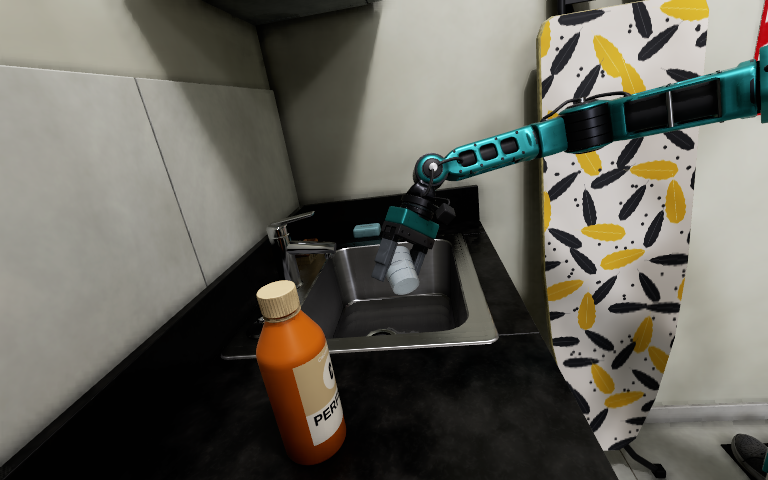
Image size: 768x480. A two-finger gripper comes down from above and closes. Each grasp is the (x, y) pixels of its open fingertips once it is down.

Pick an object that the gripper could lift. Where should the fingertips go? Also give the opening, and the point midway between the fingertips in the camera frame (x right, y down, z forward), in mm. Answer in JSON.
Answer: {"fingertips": [[253, 330], [313, 310]], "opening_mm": 60, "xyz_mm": [-99, 79, 355]}

